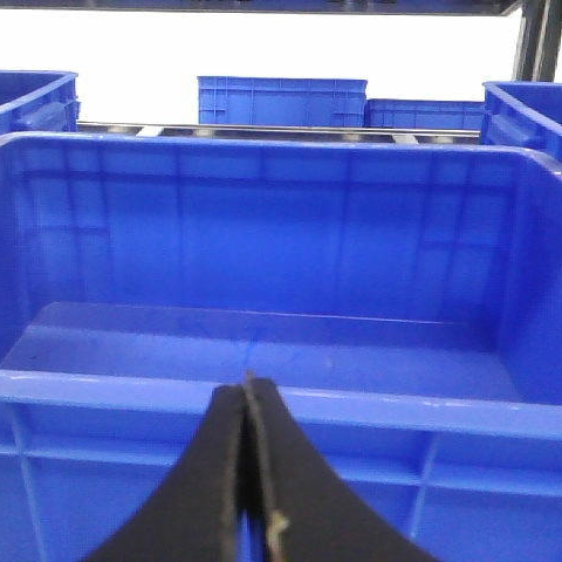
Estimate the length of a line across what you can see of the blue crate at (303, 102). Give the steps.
Physical size ≈ 42.2 cm
Edges: (199, 99), (364, 103)
Size in pixels = √((364 − 199)² + (103 − 99)²) = 165 px
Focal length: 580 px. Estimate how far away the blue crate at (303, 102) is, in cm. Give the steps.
Depth = focal length × physical size / size in pixels = 580 × 42.2 / 165 = 148.3 cm
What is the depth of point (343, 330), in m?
0.51
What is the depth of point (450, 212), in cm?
47.2
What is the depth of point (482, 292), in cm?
49.9
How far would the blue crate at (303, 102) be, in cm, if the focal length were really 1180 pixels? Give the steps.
Depth = focal length × physical size / size in pixels = 1180 × 42.2 / 165 = 301.8 cm
